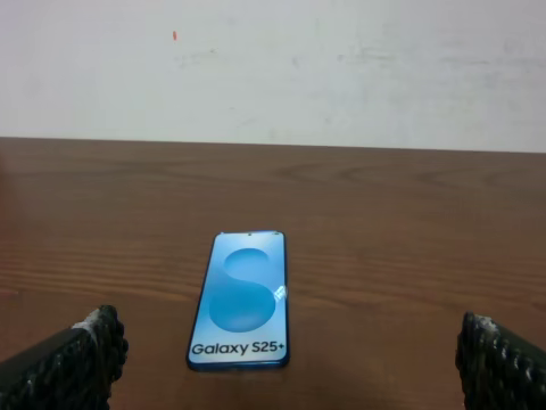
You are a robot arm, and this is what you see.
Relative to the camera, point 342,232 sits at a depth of 40.6 cm.
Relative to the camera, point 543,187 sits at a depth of 48.1 cm.
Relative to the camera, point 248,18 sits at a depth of 52.5 cm.
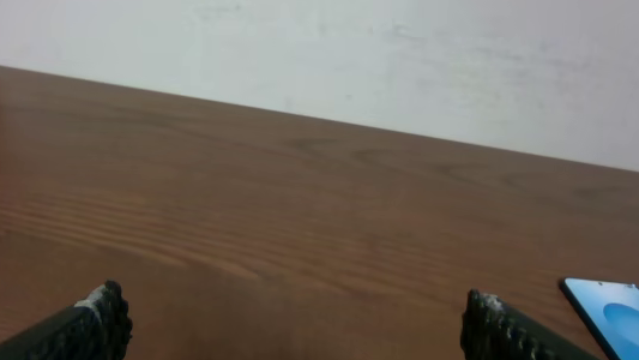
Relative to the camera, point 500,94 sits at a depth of 58.7 cm.
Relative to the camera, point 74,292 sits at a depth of 27.6 cm.
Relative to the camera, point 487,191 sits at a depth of 50.8 cm.
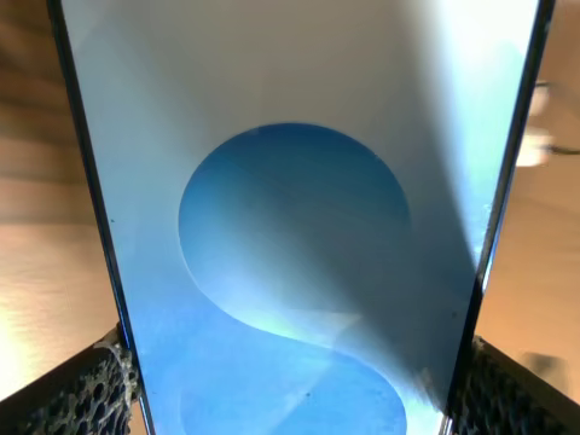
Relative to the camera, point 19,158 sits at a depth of 12.7 cm.
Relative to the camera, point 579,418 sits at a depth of 6.0 cm.
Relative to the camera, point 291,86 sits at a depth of 6.6 cm.
